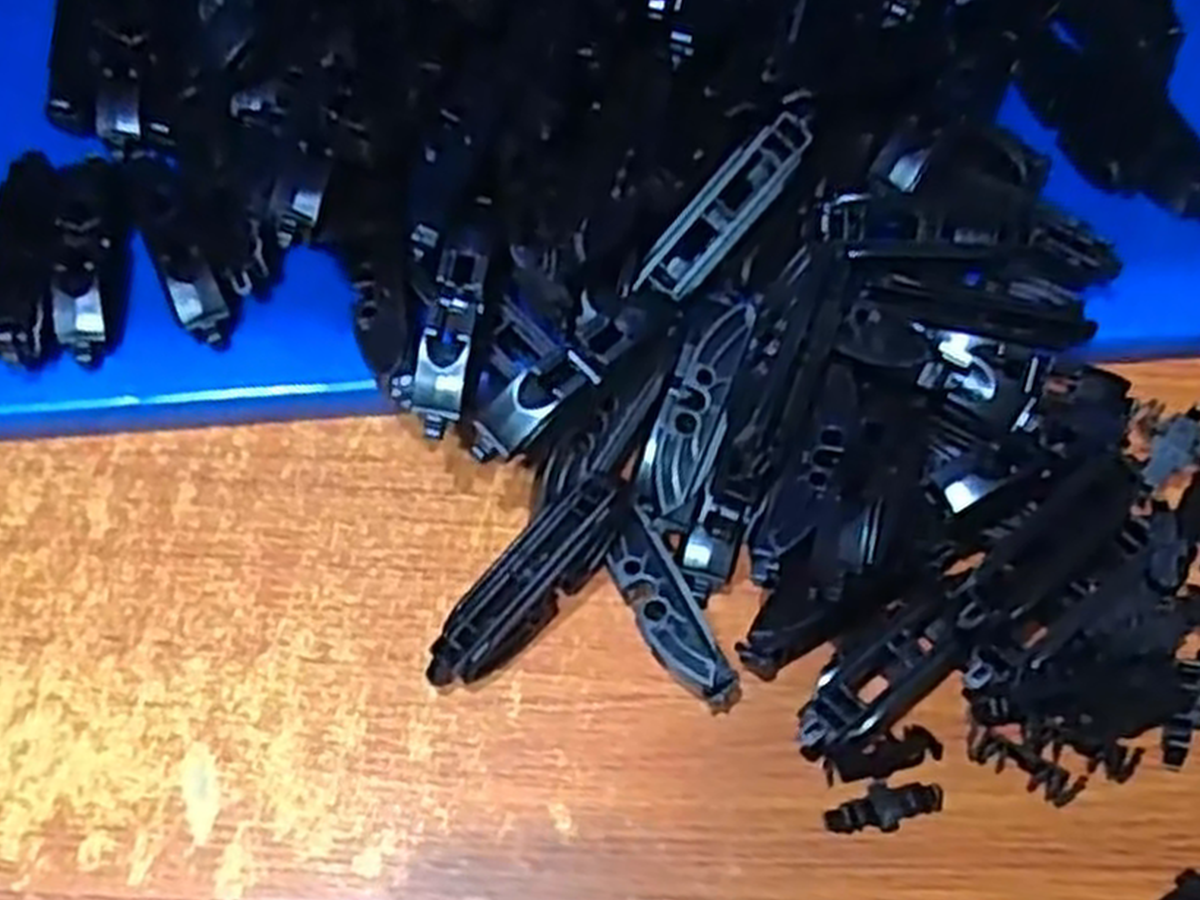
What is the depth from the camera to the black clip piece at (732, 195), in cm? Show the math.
Edges: (806, 118), (653, 291)
Physical size parallel to the image plane ≈ 7.5 cm
Size in pixels = √((806 − 653)² + (291 − 118)²) = 231 px
Focal length ≈ 1130 px
Distance from the camera = focal length × physical size / size in pixels = 1130 × 7.5 / 231 = 36.7 cm
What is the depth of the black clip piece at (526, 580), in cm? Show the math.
Edges: (621, 481), (433, 684)
Physical size parallel to the image plane ≈ 8.6 cm
Size in pixels = √((621 − 433)² + (684 − 481)²) = 277 px
Distance from the camera = focal length × physical size / size in pixels = 1130 × 8.6 / 277 = 35.1 cm
